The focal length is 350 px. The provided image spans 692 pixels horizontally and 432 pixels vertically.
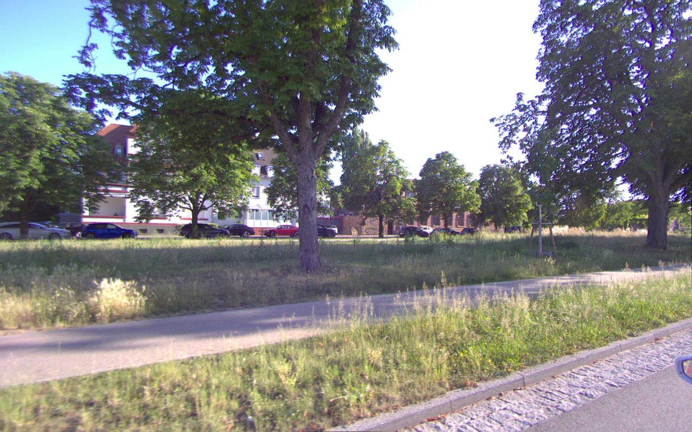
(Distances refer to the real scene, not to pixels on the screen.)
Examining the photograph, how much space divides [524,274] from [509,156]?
5493 millimetres

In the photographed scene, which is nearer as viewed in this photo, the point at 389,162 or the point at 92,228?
the point at 92,228

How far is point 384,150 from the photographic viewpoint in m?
38.7

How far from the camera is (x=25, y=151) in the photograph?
85.6ft

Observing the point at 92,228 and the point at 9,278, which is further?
the point at 92,228

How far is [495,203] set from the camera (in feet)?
158

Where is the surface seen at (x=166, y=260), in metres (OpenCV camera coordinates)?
(-4.63, 1.03, 9.01)

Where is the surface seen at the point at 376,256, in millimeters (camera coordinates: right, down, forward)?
(824, 1068, 10347)

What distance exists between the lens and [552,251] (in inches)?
544

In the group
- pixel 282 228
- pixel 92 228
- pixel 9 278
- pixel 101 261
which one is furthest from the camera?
pixel 282 228

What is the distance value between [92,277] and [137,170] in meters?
23.3

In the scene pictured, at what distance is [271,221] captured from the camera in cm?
4729

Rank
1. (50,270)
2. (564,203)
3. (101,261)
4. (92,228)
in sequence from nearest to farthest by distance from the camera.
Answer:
(50,270)
(101,261)
(92,228)
(564,203)

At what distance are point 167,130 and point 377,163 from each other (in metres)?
32.7

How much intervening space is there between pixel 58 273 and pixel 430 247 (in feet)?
38.2

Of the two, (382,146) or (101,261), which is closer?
(101,261)

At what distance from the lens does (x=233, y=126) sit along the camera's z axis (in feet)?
34.1

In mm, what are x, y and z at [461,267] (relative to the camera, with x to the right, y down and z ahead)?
(2961, 1228, 9300)

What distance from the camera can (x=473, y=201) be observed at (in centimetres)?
4336

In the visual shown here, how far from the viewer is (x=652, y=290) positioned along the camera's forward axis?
6.78 metres

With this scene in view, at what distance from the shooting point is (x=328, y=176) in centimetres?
3564

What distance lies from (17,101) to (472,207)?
43.7 meters

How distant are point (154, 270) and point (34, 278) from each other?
176 centimetres
